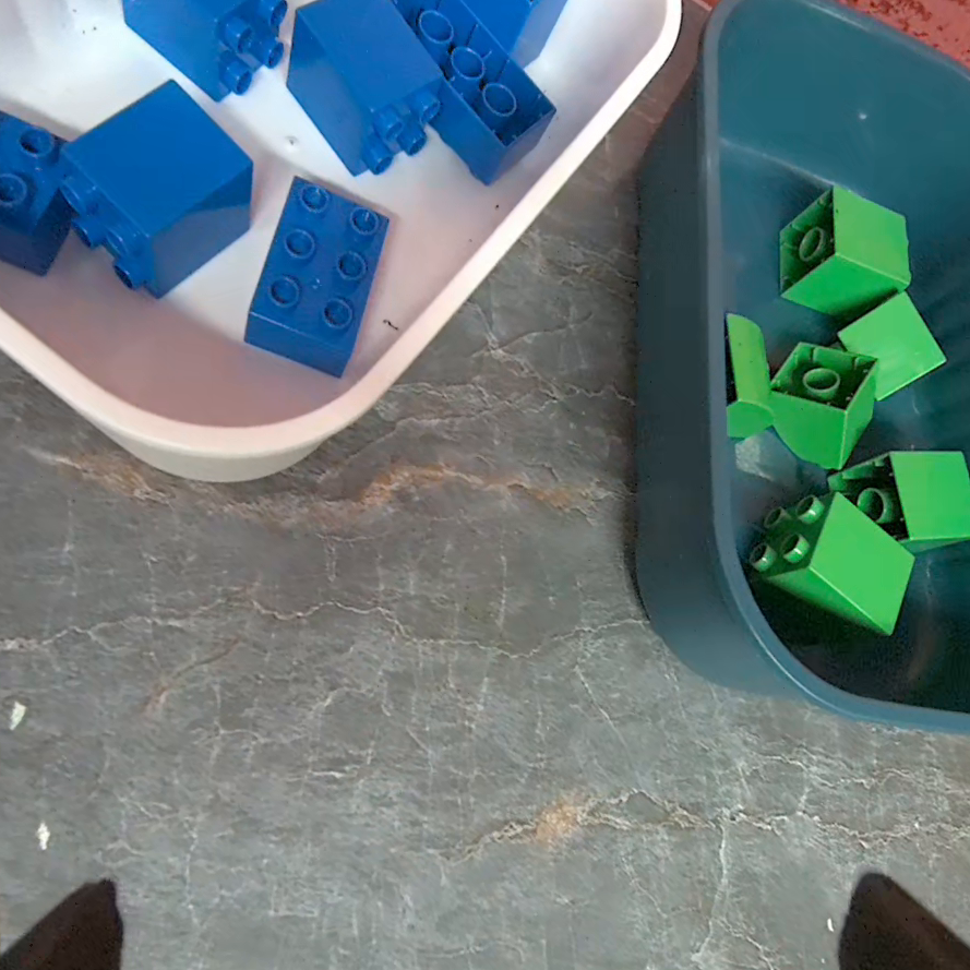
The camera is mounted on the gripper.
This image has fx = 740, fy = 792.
- What's the overall length of the dark blue lego at (x=326, y=244)?
- 5.1 centimetres
- Looking at the dark blue lego at (x=326, y=244), how wide is it?
- 3.2 centimetres
